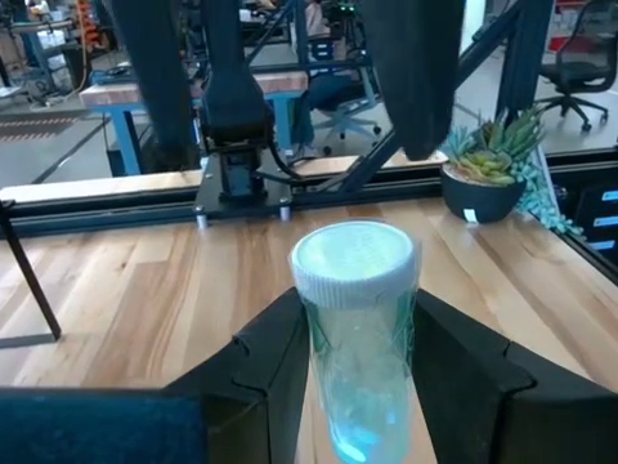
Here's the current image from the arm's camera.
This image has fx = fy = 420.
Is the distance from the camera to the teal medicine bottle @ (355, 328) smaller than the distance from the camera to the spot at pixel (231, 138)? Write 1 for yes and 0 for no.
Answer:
1
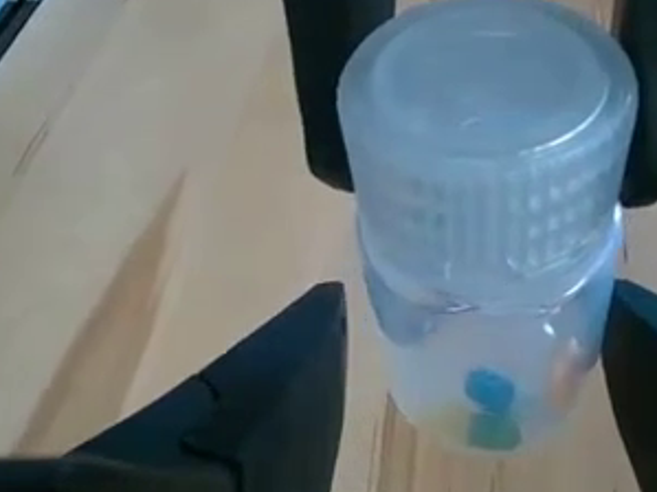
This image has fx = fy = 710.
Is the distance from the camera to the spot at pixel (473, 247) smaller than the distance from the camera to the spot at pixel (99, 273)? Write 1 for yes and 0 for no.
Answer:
1
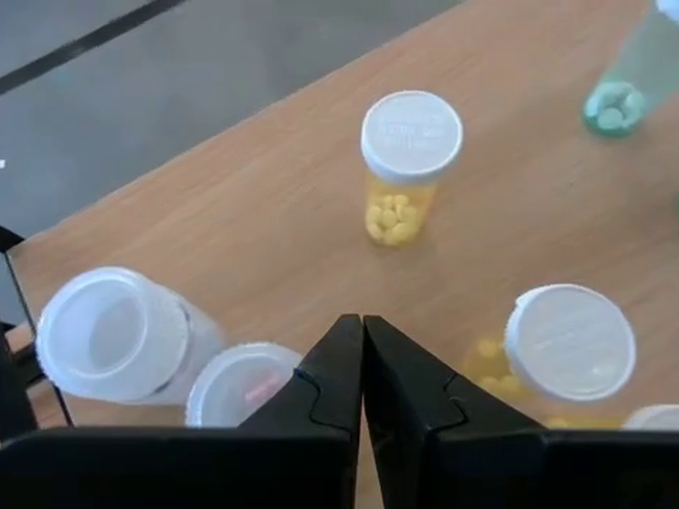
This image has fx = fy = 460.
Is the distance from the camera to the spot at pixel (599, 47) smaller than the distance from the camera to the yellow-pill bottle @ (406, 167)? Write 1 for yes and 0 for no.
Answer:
0
